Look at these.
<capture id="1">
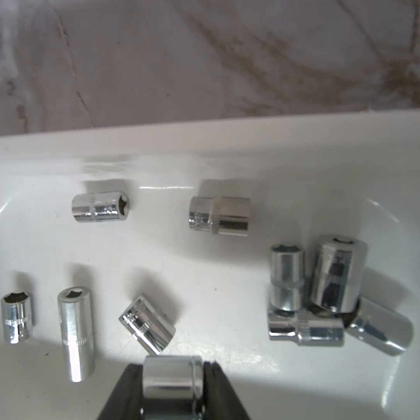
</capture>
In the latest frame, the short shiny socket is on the left.
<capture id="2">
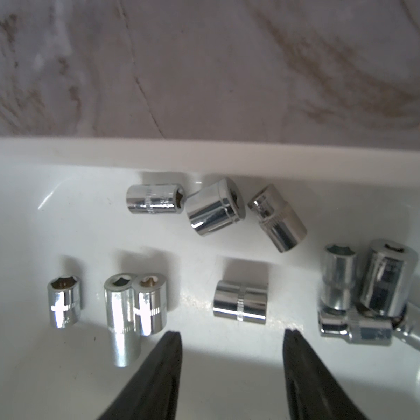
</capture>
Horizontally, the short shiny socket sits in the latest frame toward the right.
